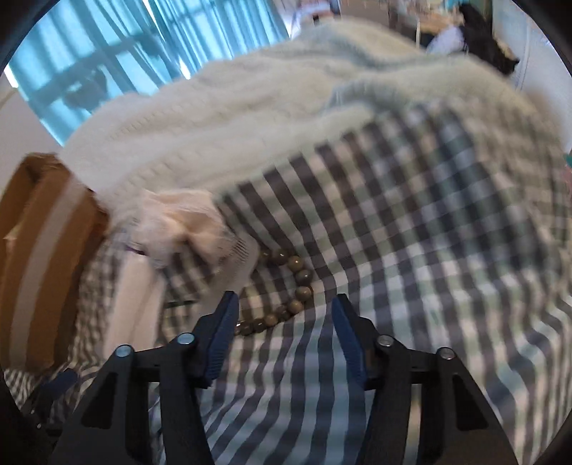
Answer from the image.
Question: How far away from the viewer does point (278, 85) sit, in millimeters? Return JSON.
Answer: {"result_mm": 273}

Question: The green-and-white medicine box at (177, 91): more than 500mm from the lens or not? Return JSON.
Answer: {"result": null}

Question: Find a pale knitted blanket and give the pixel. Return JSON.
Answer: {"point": [250, 100]}

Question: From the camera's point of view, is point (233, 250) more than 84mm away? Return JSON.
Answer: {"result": true}

